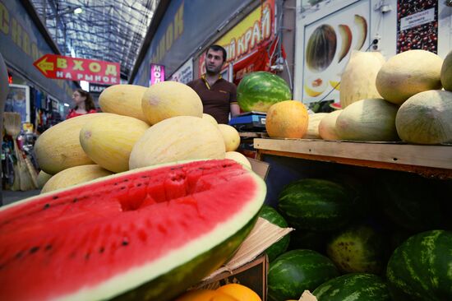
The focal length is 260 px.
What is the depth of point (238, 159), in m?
1.005
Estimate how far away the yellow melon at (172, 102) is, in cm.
86.4
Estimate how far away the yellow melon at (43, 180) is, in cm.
116.0
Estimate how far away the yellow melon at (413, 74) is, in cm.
86.8
